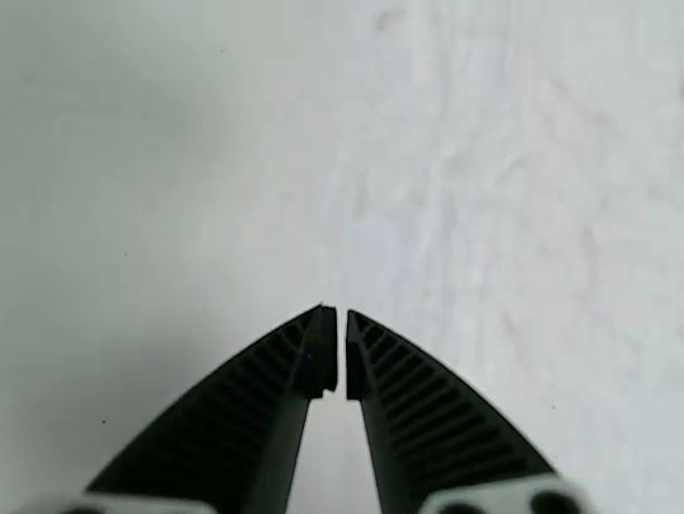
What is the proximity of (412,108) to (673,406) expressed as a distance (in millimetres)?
140

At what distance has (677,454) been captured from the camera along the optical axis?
20.5 centimetres

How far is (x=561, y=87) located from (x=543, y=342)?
89 mm

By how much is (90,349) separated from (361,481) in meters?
0.121

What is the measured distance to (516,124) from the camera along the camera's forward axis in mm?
191

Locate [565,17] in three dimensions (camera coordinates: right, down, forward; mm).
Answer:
(72, -77, 182)

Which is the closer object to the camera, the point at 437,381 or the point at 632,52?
the point at 437,381

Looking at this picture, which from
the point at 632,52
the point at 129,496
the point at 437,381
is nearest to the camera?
the point at 129,496

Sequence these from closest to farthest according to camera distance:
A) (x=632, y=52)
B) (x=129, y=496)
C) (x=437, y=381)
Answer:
(x=129, y=496), (x=437, y=381), (x=632, y=52)

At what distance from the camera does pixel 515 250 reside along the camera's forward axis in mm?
200

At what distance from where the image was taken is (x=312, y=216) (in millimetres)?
211

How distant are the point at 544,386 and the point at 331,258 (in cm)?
9.1

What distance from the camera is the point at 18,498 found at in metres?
0.259

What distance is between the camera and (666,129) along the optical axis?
18.4 cm

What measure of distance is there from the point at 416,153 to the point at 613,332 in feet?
0.308

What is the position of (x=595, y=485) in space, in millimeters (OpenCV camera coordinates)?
(94, 84, 212)

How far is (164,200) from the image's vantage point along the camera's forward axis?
219 mm

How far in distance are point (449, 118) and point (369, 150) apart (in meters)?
0.030

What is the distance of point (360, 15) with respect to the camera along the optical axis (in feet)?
0.633

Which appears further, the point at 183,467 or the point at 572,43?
the point at 572,43

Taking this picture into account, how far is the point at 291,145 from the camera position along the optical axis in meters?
0.207

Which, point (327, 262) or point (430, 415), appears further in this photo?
point (327, 262)

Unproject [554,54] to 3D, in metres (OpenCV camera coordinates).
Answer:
(0.070, -0.066, 0.185)
